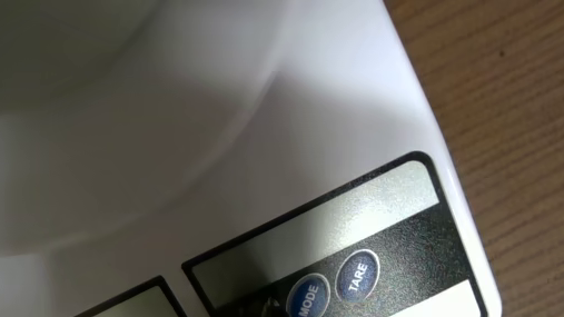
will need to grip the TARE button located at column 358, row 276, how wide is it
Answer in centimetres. 1.1
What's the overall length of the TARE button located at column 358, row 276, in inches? 0.6
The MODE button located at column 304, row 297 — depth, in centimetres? 9.6
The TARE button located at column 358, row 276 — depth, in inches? 3.8
